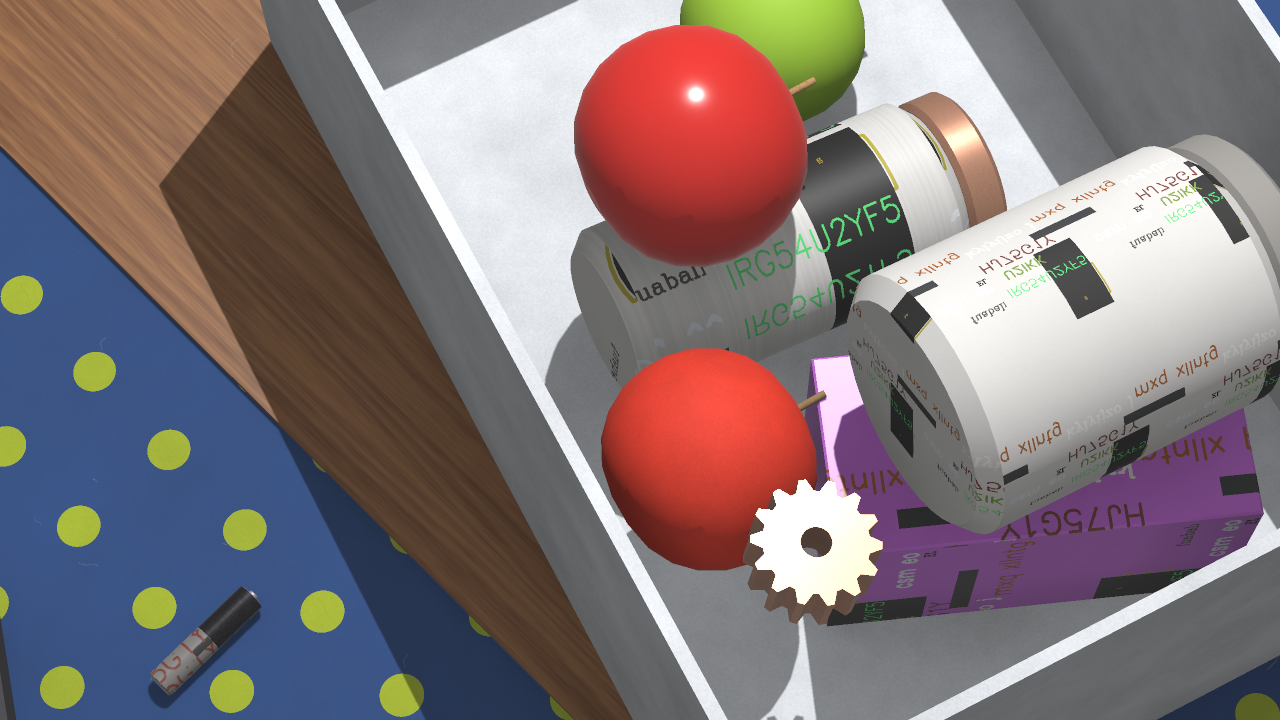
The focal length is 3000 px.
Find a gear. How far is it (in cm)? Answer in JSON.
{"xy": [819, 531], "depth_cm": 94.0}
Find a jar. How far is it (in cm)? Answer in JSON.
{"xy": [1074, 331], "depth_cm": 89.6}
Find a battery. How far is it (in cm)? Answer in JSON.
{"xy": [205, 640], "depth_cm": 103.6}
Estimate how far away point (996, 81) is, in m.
1.12
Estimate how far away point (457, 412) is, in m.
1.07
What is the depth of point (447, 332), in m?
1.02
